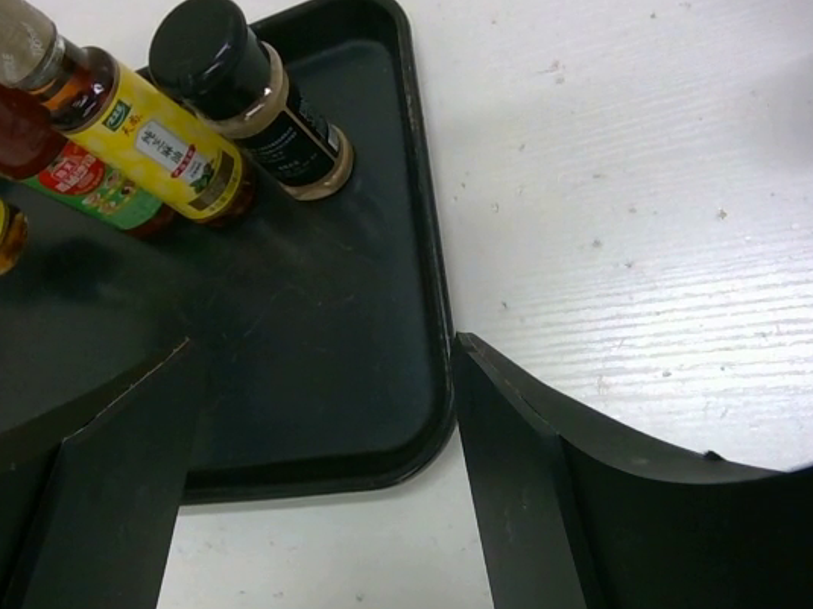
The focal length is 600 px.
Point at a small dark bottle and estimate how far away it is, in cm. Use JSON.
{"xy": [210, 63], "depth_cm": 20.7}
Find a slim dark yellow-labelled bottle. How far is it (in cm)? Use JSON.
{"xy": [102, 104], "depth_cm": 22.8}
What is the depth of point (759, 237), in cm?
21.8
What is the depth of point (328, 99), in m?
0.315
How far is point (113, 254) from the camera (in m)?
0.345
